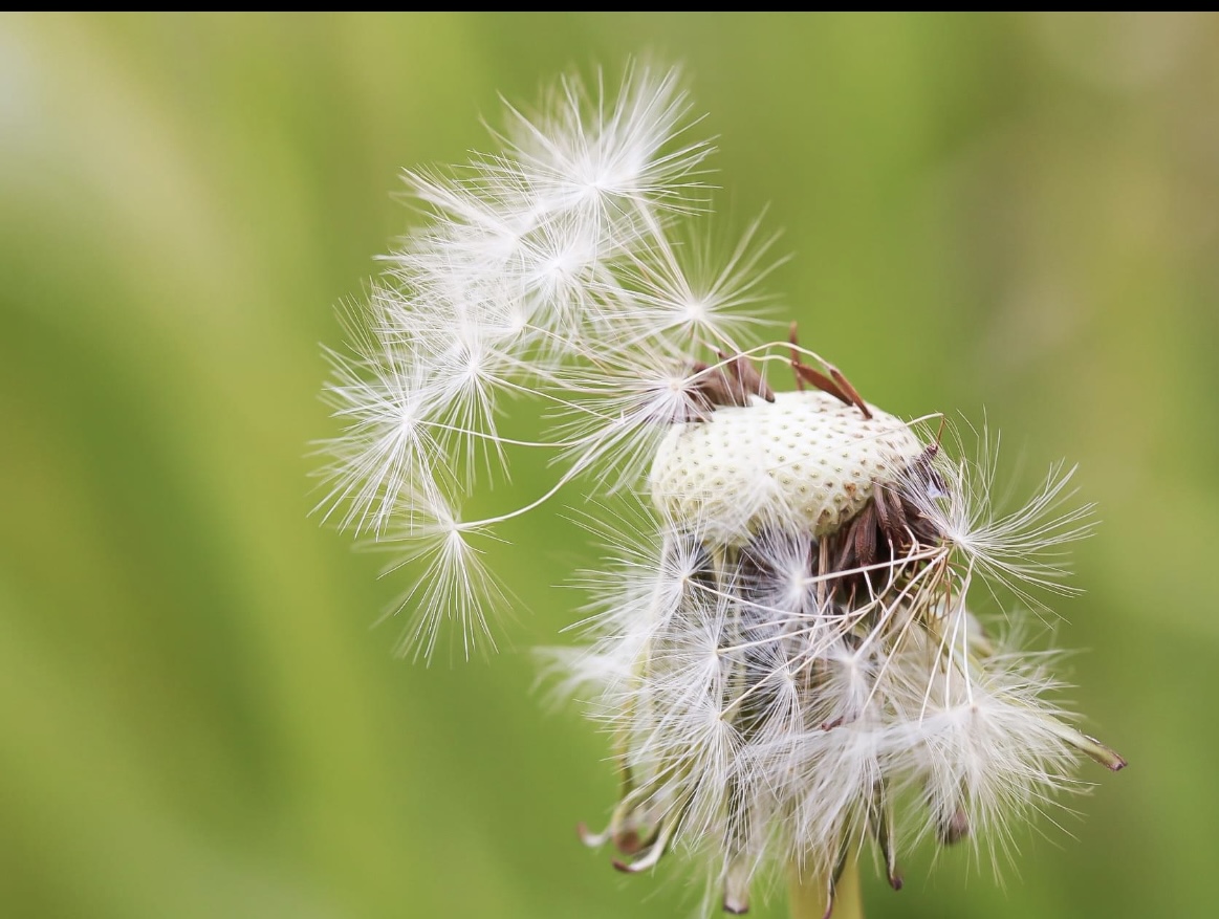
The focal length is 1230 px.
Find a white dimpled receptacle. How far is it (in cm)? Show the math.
Position in the image: (778, 464)
Edges: (651, 486), (921, 442)
Apparent span = √((921 − 651)² + (486 − 442)²) = 274 px
True span ≈ 1.2 cm
Depth = focal length × true span / apparent span = 1230 × 1.2 / 274 = 5.4 cm
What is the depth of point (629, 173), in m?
0.069
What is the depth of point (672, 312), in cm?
6.5
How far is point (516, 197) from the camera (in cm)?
6.9
